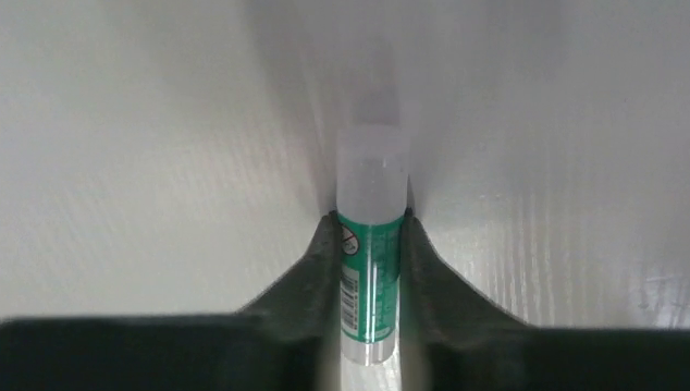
Question: Now determine: the spot at pixel x=324, y=68 or the spot at pixel x=138, y=240, which is farther from the camera?
Answer: The spot at pixel x=138, y=240.

Question: Find the distance between the green-and-white glue stick at pixel x=371, y=249 and the camera.
Answer: Approx. 13.0 cm.

Question: The spot at pixel x=679, y=132 is how far from the green-and-white glue stick at pixel x=371, y=249?
Answer: Approx. 9.1 cm.

Question: How far is the spot at pixel x=53, y=205 located from the spot at pixel x=108, y=214?
Answer: Approx. 1.8 cm.

Question: So how far away from us is the spot at pixel x=201, y=31 in this picture?
Answer: Approx. 12.2 cm.

Question: Depth reading at the spot at pixel x=250, y=258?
Answer: Approx. 16.2 cm.

